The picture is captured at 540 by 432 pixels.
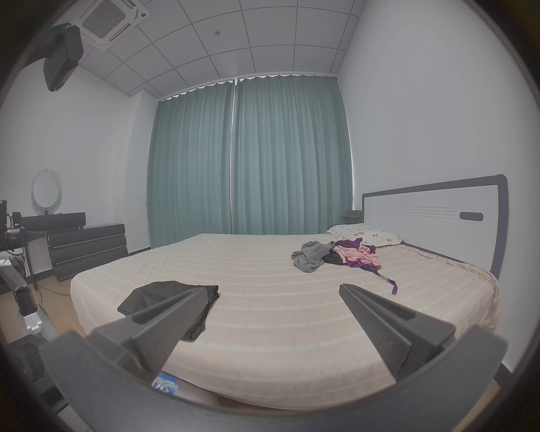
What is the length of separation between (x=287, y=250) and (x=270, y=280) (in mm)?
472

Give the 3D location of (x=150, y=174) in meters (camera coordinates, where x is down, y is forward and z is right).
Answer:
(-0.722, 2.051, -2.076)

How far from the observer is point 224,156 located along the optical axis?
6.362ft

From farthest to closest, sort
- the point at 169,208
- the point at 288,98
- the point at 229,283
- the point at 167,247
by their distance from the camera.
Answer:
the point at 169,208 → the point at 288,98 → the point at 167,247 → the point at 229,283

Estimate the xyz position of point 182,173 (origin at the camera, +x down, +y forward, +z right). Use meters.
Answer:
(-0.656, 2.012, -1.355)

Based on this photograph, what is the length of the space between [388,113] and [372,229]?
3.557ft

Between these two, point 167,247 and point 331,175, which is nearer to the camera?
point 167,247

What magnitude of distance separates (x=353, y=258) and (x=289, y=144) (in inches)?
66.45

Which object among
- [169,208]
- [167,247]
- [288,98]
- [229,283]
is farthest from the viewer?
[169,208]

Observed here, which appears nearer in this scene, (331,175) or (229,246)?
(229,246)

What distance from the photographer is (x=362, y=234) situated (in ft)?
3.233

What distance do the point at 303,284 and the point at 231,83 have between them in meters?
2.899

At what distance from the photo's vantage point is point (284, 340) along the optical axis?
11.07 inches

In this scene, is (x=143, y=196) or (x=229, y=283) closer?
(x=229, y=283)

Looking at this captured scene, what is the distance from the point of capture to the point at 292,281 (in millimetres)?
571

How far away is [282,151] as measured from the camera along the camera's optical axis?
187.5 centimetres

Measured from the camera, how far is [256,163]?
6.285 ft

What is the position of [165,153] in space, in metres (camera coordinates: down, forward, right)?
(-1.063, 2.017, -1.762)

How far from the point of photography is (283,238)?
1.462 m

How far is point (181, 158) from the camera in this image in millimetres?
1999

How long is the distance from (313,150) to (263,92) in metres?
1.241

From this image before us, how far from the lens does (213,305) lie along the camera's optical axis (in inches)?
16.13

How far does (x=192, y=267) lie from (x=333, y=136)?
7.229 feet
